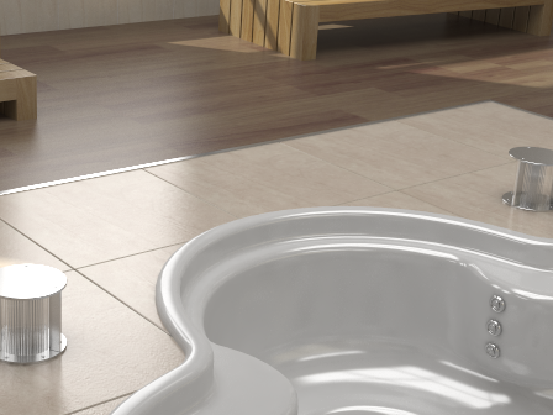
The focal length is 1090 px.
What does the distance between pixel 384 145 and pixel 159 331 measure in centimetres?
143

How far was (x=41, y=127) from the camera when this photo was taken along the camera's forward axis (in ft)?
10.8

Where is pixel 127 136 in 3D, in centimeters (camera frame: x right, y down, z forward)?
(-45, -21, 327)

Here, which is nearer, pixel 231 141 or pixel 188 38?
pixel 231 141

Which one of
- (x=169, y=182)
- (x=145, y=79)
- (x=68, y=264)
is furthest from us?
(x=145, y=79)

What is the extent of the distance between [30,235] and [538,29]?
10.8 ft

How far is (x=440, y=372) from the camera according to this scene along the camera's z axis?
2.76 meters

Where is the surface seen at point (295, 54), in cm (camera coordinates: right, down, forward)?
(8, -61, 439)

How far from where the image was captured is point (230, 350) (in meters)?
2.16

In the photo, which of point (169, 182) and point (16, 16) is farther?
point (16, 16)

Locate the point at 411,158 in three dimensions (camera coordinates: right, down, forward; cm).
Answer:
(40, -14, 324)

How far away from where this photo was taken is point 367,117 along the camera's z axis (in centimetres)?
363

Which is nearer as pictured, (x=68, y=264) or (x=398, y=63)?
(x=68, y=264)

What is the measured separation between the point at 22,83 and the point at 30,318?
5.00 feet

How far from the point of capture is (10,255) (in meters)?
2.39

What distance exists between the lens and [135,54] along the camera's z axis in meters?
4.29

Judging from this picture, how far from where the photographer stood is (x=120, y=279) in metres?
2.31

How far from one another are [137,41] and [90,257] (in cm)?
226

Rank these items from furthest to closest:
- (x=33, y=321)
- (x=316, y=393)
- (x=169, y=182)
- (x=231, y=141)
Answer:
(x=231, y=141), (x=169, y=182), (x=316, y=393), (x=33, y=321)

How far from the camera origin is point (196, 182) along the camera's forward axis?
2.93 m

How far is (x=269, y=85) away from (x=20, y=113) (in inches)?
39.0

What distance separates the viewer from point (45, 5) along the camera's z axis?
456cm

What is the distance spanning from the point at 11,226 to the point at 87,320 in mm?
525
